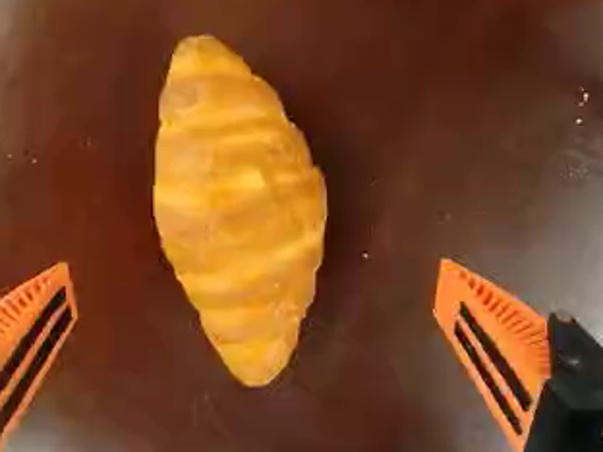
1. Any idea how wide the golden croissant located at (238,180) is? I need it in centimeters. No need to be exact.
Around 7 cm.
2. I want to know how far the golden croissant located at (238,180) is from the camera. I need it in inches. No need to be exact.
Around 7 in.
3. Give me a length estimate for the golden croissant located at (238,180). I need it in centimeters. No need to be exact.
Around 13 cm.
